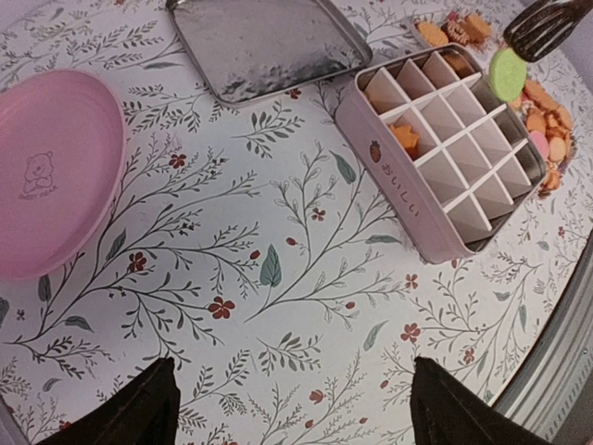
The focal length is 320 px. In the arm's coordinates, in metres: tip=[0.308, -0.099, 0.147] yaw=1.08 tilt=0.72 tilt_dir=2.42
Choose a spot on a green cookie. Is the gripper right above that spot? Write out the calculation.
Green cookie: at (506, 73)
Spot straight below the gripper: (258, 332)
Offset right in the image ~ 0.170 m
Offset up in the image ~ 0.182 m
Image right, in the arm's axes = (cos(yaw), sin(yaw)) = (cos(1.08), sin(1.08)) = (0.471, 0.882)
Image up, in the arm's axes = (-sin(yaw), cos(yaw)) = (-0.882, 0.471)
Move = offset right * image right + offset up * image up = 0.170 * (0.471, 0.882) + 0.182 * (-0.882, 0.471) = (-0.080, 0.236) m
Target = tip + move = (0.308, -0.099) + (-0.080, 0.236) = (0.228, 0.137) m
Distance to move = sqrt((-0.080)**2 + 0.236**2) = 0.249 m
Lined up (within 0.02 m)? 0.249 >= 0.02, so no
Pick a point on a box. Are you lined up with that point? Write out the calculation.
Box: at (399, 197)
Spot straight below the gripper: (258, 332)
Offset right in the image ~ 0.113 m
Offset up in the image ~ 0.108 m
Image right, in the arm's axes = (cos(yaw), sin(yaw)) = (cos(1.08), sin(1.08)) = (0.471, 0.882)
Image up, in the arm's axes = (-sin(yaw), cos(yaw)) = (-0.882, 0.471)
Move = offset right * image right + offset up * image up = 0.113 * (0.471, 0.882) + 0.108 * (-0.882, 0.471) = (-0.042, 0.151) m
Target = tip + move = (0.308, -0.099) + (-0.042, 0.151) = (0.266, 0.052) m
Distance to move = sqrt((-0.042)**2 + 0.151**2) = 0.157 m
Lined up (within 0.02 m)? 0.157 >= 0.02, so no
